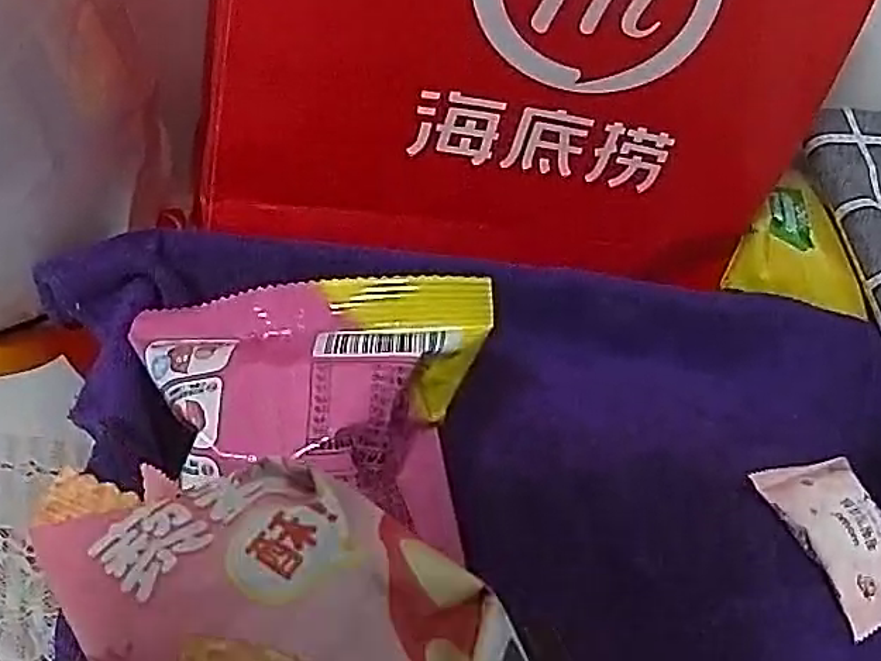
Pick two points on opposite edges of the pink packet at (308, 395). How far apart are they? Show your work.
Real size ≈ 8.2 cm
Edges: (150, 375), (444, 414)
Size in the image = √((444 - 150)² + (414 - 375)²) = 297 px
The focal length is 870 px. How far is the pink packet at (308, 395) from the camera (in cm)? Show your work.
Depth = focal length · real size / size in the image = 870 · 8.2 / 297 = 24.0 cm
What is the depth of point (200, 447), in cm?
22.3
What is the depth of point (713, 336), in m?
0.336
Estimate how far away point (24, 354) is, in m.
0.295
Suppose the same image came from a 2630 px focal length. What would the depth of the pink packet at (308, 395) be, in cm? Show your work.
Depth = focal length · real size / size in the image = 2630 · 8.2 / 297 = 72.6 cm
